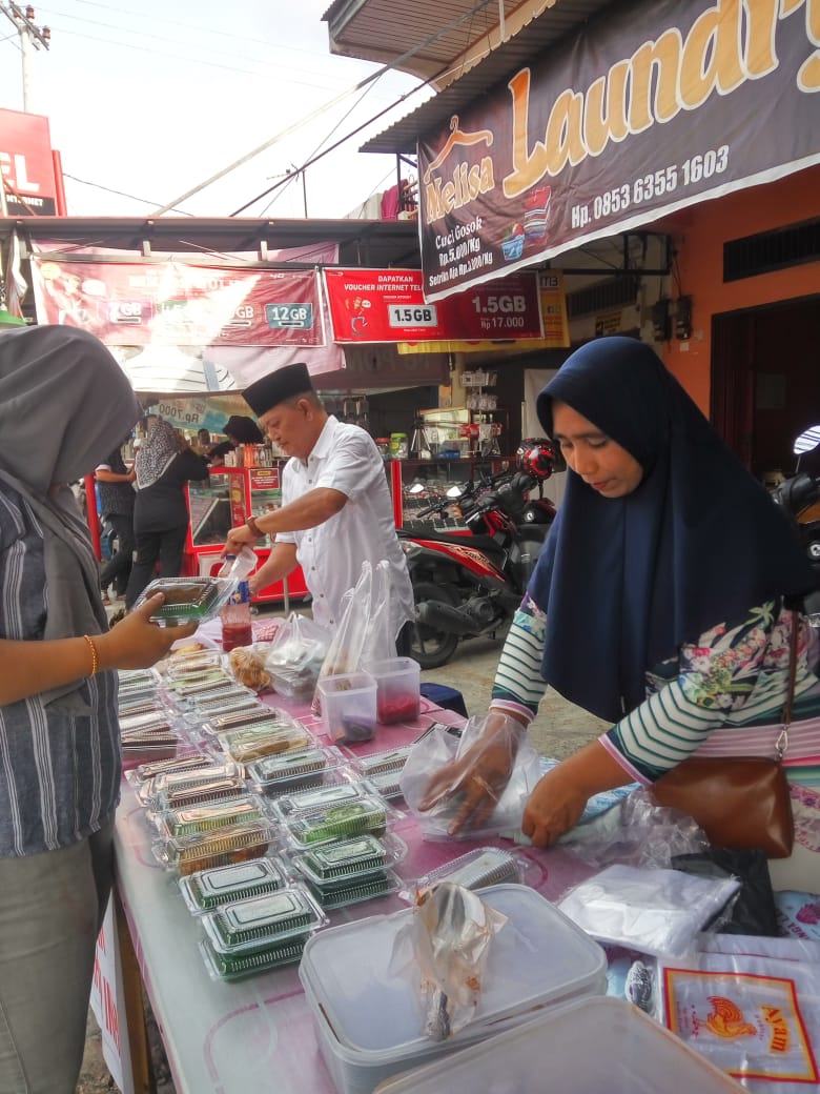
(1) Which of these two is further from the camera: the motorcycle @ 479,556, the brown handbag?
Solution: motorcycle
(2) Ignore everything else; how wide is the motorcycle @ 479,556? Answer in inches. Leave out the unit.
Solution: 26
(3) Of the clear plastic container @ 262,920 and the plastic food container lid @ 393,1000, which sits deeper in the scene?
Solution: clear plastic container
